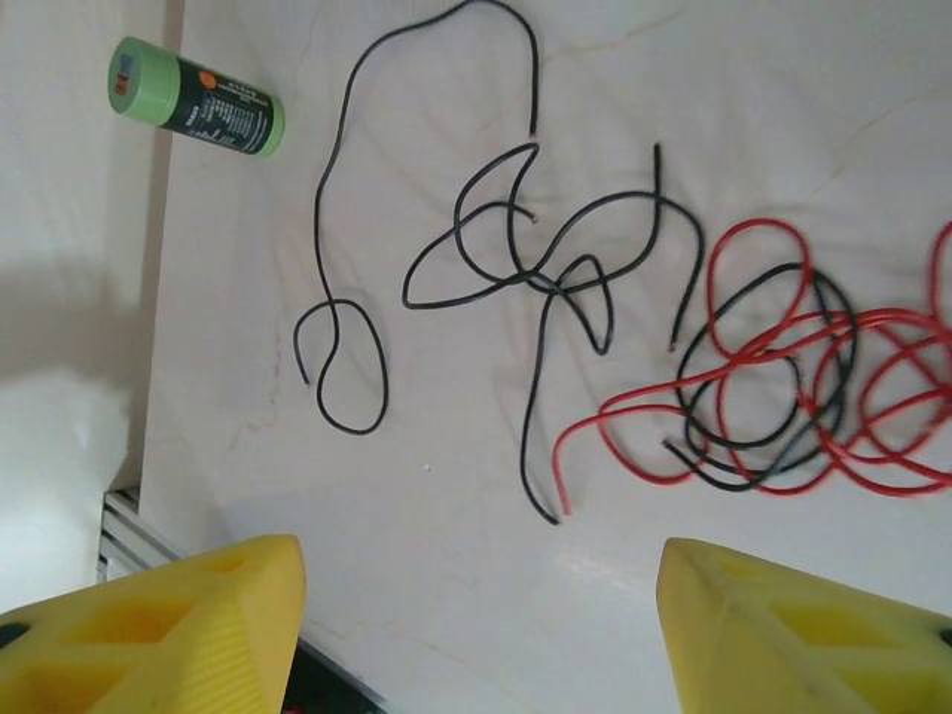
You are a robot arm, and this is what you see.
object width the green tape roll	5 centimeters
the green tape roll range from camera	39 centimeters
